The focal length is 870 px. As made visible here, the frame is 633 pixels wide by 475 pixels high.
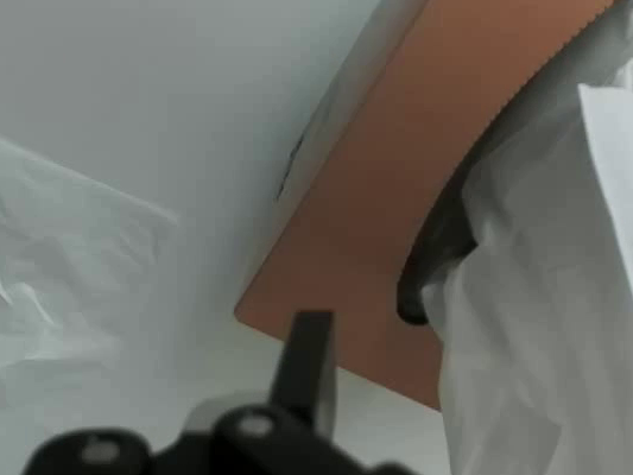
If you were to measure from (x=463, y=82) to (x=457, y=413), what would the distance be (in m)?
0.103

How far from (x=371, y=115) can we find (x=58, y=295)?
0.317m

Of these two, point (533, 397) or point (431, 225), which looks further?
point (431, 225)

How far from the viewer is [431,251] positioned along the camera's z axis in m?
0.305

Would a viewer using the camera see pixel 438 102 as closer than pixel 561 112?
No

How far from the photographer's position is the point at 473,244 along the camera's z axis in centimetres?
29.9

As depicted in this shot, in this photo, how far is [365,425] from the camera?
0.564 m

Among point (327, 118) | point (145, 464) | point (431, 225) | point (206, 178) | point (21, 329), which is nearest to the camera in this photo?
point (145, 464)

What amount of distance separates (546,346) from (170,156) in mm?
266

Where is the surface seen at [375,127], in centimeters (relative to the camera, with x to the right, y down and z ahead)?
(1.9, -3.5, 27.8)

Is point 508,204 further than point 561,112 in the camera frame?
Yes

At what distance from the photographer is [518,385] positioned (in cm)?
25.5

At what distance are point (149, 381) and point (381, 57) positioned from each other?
0.351 m

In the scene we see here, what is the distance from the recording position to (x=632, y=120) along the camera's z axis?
223 mm

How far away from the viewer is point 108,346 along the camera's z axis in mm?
556

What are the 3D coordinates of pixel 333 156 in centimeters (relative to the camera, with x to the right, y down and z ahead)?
(0.6, -2.7, 28.8)

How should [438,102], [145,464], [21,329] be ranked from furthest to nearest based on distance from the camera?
[21,329]
[438,102]
[145,464]

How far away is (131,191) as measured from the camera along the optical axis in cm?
47.7

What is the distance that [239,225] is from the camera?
1.574ft

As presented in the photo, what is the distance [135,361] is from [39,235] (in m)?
0.104

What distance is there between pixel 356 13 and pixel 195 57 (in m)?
0.081

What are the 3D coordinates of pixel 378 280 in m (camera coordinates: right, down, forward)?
(0.023, 0.016, 0.320)

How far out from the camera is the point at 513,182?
271 millimetres
